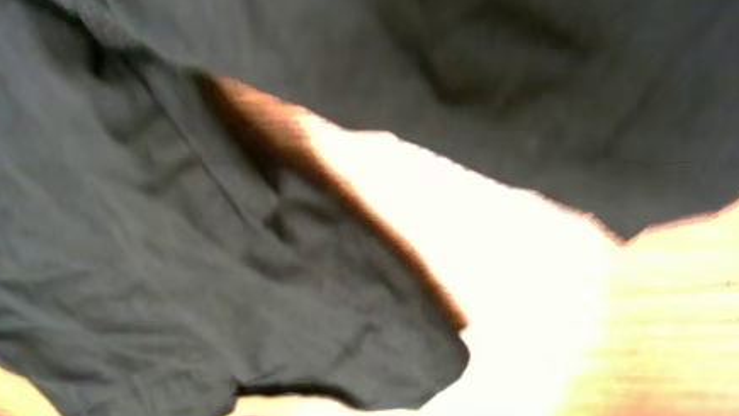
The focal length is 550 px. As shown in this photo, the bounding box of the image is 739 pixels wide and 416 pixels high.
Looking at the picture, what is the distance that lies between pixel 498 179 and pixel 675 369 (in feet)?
0.415

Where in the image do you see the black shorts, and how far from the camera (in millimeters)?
[192, 194], 215 millimeters

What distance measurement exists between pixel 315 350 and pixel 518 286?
4.05 inches

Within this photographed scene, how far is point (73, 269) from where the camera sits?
25.8 cm

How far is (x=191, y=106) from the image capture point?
19.4 cm

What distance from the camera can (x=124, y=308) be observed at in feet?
0.891

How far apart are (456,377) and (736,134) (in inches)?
5.92

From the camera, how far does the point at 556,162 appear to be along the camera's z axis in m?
0.185

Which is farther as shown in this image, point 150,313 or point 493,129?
point 150,313

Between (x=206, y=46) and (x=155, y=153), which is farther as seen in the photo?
(x=155, y=153)

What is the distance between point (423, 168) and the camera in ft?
0.656

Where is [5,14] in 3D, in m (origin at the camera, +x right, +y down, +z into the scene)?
(-0.126, -0.068, 0.182)

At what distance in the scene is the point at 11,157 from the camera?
222mm

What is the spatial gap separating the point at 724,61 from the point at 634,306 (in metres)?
0.102

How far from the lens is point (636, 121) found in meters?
0.173

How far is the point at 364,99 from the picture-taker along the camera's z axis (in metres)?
0.182

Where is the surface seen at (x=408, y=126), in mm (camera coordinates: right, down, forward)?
(12, -27, 186)
